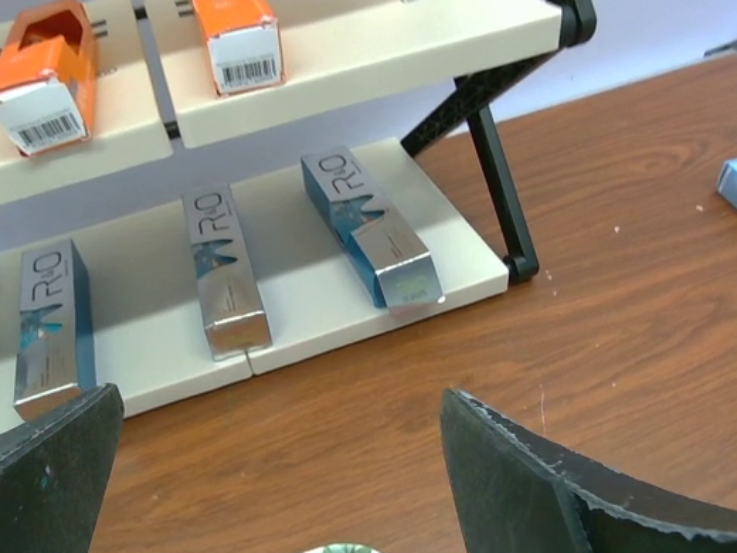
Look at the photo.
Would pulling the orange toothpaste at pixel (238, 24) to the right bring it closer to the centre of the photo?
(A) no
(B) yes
(B) yes

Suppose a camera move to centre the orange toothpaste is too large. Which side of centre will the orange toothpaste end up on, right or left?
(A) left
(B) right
(B) right

